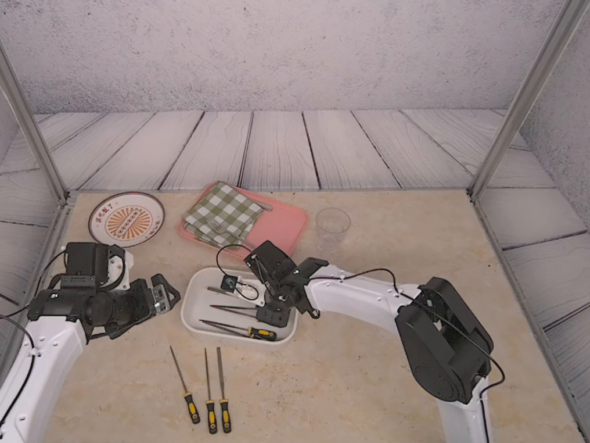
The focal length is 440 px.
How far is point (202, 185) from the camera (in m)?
1.247
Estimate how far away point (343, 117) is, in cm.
109.3
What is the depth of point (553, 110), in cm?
96.9
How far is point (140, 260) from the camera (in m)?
1.093
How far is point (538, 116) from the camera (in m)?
1.017
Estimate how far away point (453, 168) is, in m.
1.221
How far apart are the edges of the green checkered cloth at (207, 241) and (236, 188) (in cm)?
17.6
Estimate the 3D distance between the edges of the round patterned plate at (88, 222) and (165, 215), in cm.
20.3
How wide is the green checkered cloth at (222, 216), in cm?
17.9
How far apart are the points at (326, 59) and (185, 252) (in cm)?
56.4
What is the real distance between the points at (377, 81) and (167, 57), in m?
0.485
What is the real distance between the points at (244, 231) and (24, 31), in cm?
66.3
